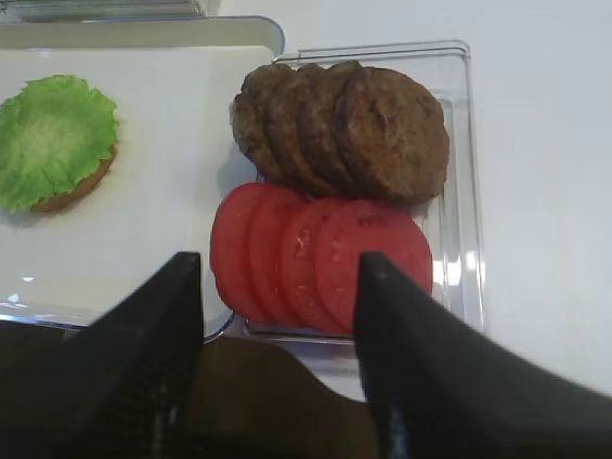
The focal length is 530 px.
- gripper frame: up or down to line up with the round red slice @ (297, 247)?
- down
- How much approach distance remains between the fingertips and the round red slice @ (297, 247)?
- about 16.9 cm
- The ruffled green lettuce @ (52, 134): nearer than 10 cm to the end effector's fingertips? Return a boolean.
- false
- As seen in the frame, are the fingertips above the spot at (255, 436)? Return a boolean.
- true
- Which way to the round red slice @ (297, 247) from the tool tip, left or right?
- right
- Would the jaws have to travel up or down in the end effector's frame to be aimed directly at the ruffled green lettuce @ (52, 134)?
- down
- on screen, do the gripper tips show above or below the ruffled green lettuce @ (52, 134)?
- below
